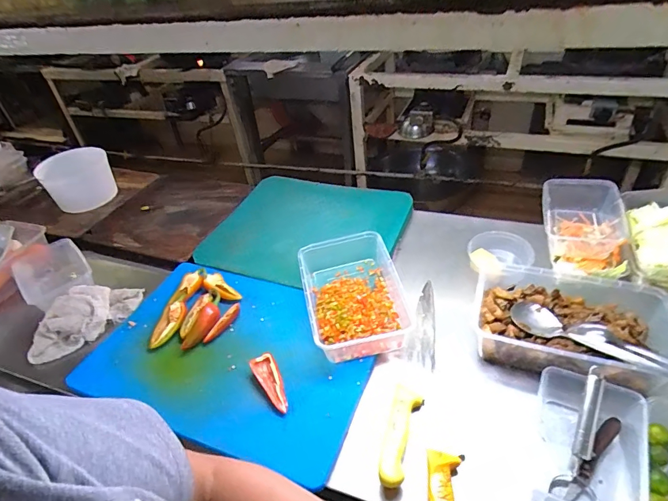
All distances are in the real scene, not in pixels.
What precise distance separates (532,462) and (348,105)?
6.226 feet

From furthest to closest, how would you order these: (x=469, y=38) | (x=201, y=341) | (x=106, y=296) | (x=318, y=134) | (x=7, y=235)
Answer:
(x=318, y=134) → (x=7, y=235) → (x=106, y=296) → (x=201, y=341) → (x=469, y=38)

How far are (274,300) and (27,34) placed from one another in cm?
49.2

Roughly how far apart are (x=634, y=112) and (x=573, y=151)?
0.809 ft

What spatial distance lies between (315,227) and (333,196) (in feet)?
0.35

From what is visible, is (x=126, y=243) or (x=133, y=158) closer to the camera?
(x=126, y=243)

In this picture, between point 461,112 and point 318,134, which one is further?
point 318,134

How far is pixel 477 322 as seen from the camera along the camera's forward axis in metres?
0.61

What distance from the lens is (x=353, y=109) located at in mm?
2067

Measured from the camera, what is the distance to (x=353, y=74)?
195.1 centimetres

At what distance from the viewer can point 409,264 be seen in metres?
0.81

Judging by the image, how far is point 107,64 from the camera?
2.30 meters

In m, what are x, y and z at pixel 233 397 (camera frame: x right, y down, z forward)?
(-0.147, 0.216, 0.613)

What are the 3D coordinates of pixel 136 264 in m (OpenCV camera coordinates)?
(-0.422, 0.030, 0.892)

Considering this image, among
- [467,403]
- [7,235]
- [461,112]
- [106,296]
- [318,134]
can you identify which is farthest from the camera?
[318,134]

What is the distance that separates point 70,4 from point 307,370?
0.53 metres

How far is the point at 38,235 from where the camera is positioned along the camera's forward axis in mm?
897

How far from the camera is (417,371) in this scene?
0.64m

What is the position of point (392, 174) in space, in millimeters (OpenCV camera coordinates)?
(298, -385, 2128)

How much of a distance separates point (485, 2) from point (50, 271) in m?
0.94

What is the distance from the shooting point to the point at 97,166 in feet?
3.37

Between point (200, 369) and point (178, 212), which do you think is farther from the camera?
point (178, 212)

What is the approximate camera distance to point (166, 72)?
2.22 m
